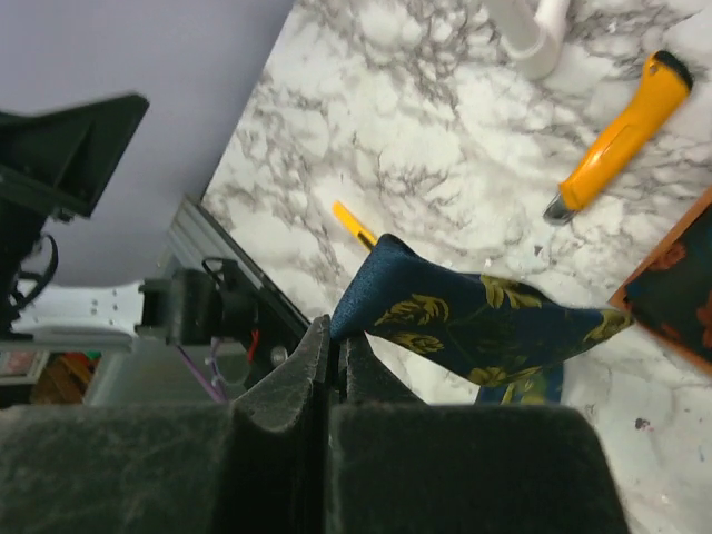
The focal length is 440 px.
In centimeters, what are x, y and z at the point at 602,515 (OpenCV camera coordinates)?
(1.6, 1.6, 2.8)

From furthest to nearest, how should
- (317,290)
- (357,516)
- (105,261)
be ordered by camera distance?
(105,261) > (317,290) > (357,516)

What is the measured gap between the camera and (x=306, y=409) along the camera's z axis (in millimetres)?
71

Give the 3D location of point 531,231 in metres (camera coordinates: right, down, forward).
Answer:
(0.151, -0.034, 0.382)

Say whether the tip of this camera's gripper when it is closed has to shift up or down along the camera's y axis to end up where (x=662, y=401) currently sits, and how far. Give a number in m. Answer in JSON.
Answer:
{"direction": "down", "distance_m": 0.074}

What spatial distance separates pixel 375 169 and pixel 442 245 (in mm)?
130

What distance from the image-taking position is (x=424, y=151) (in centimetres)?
46.4

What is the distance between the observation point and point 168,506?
0.094 ft

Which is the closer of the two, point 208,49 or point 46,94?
point 46,94

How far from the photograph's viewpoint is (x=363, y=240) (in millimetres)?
486

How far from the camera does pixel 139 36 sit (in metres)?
0.588

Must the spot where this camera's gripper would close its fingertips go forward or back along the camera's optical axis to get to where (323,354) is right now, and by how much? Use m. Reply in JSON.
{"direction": "back", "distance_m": 0.043}

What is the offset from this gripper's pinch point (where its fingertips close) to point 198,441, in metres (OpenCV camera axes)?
(-0.006, -0.007, -0.117)

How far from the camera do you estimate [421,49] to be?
0.486 m

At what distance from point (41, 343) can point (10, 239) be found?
0.455 m

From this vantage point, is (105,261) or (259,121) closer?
(259,121)

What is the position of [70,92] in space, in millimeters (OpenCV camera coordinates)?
(-385, -236, 574)

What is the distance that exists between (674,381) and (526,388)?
0.329 feet

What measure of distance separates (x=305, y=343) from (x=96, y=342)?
2.528 feet

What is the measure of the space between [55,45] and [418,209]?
0.500m

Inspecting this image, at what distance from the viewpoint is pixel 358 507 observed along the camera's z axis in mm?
29

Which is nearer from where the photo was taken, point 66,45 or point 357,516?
point 357,516

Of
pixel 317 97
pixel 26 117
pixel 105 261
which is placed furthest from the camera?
pixel 105 261

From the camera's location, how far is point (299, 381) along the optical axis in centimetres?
8.9

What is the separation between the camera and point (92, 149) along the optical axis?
27.0cm

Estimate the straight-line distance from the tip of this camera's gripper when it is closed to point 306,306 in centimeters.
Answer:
39.7

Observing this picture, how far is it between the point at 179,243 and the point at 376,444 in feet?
2.576
